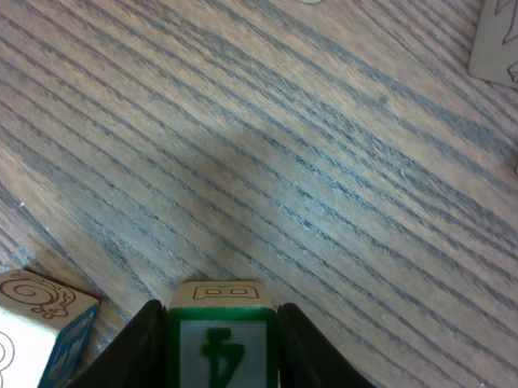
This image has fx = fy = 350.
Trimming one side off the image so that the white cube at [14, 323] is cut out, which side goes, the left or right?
left
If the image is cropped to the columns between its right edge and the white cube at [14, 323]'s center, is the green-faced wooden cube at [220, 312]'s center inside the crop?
yes
